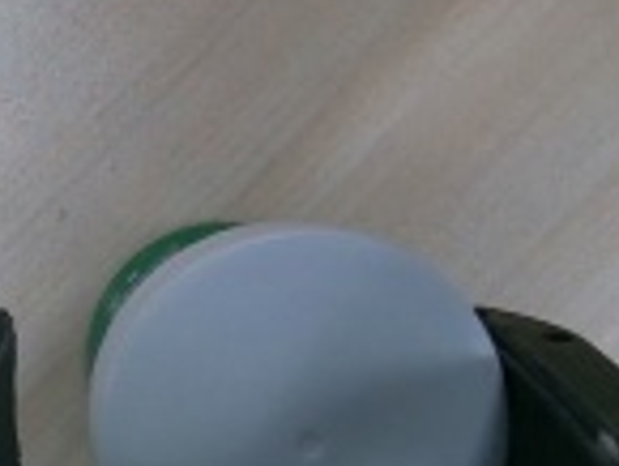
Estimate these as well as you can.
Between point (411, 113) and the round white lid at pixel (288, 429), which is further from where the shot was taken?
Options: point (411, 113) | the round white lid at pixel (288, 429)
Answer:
point (411, 113)
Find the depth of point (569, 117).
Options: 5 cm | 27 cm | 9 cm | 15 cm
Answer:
15 cm
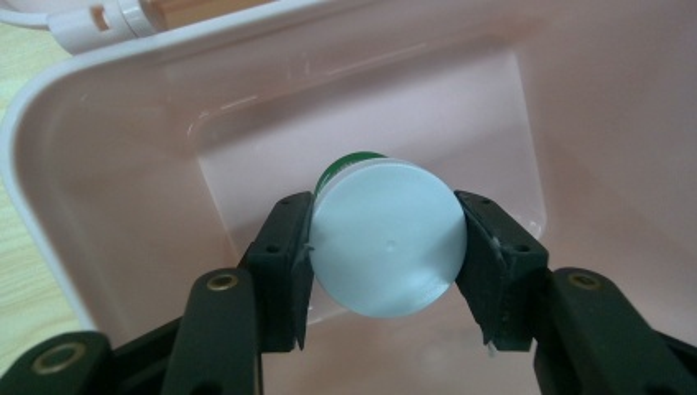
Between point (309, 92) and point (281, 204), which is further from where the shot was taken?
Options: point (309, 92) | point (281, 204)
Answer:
point (309, 92)
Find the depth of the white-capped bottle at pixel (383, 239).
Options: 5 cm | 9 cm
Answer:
9 cm
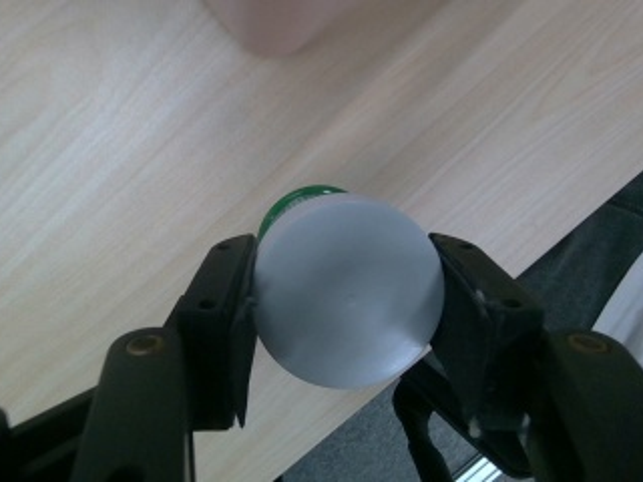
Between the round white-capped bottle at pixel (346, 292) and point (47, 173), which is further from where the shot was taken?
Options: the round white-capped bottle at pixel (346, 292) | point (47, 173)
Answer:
point (47, 173)
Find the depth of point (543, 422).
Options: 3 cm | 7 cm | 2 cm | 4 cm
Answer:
7 cm
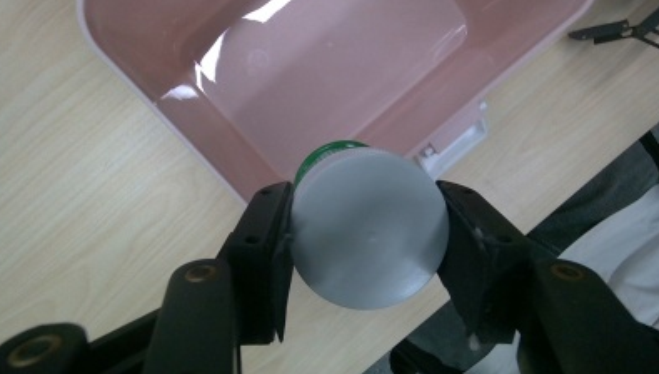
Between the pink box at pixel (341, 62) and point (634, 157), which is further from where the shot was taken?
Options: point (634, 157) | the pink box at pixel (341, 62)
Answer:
point (634, 157)
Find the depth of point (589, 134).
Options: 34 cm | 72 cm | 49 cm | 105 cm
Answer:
34 cm
